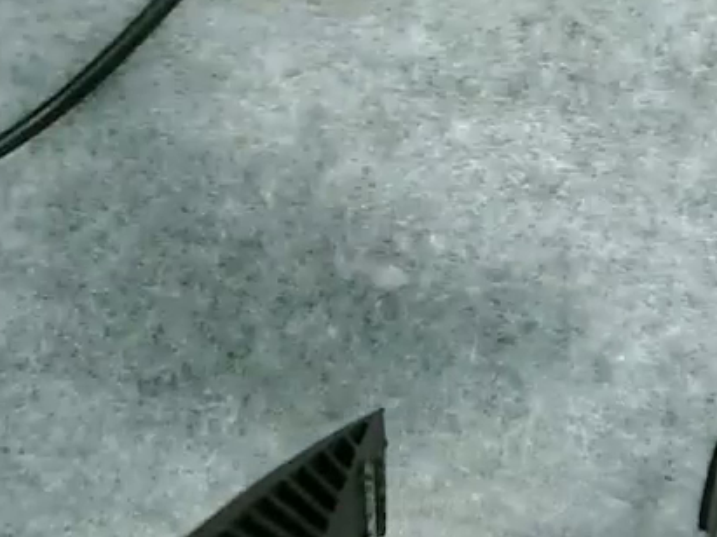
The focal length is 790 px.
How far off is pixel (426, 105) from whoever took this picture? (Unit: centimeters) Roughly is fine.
18
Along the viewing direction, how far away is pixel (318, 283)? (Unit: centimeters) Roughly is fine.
17
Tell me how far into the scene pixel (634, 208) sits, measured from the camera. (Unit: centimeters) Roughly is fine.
17
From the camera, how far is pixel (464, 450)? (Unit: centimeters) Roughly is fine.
16
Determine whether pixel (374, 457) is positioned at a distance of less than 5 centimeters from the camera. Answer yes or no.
No.
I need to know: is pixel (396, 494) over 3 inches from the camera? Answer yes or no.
Yes.
